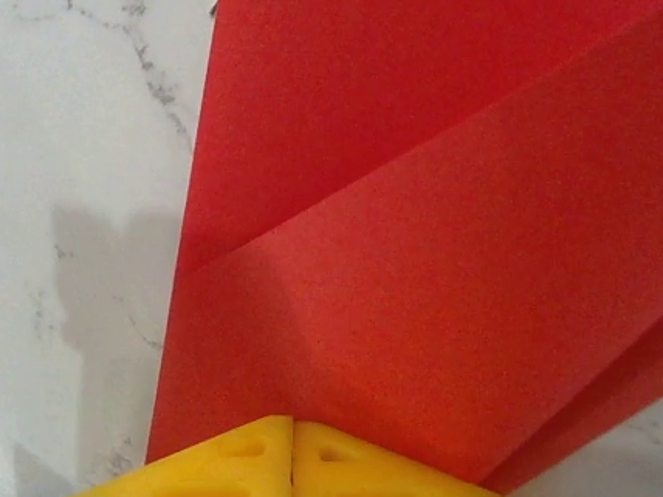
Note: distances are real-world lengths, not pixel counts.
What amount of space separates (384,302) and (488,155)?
0.023m

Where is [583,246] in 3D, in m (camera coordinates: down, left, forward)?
(0.000, -0.026, 0.064)

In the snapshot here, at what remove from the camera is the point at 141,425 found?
4.74 inches

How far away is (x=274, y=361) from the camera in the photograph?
91 millimetres

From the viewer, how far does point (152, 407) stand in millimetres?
117

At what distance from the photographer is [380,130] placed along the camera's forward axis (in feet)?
0.245

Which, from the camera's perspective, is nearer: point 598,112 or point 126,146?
point 598,112

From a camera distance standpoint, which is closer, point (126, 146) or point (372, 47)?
point (372, 47)

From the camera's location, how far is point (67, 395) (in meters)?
0.135

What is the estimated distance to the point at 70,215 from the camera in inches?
4.81

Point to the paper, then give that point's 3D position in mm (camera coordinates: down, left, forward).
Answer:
(462, 228), at (-2, -15, 71)

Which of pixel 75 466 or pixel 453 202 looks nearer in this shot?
pixel 453 202

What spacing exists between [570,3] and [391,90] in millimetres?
21

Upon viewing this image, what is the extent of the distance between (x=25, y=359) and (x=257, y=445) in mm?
89

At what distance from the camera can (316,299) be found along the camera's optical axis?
8.5 cm

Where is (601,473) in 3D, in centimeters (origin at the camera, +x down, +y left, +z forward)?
(2.5, -3.0, 7.2)

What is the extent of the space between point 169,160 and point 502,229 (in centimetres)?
5.9

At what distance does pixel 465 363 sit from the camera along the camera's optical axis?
7.3 cm
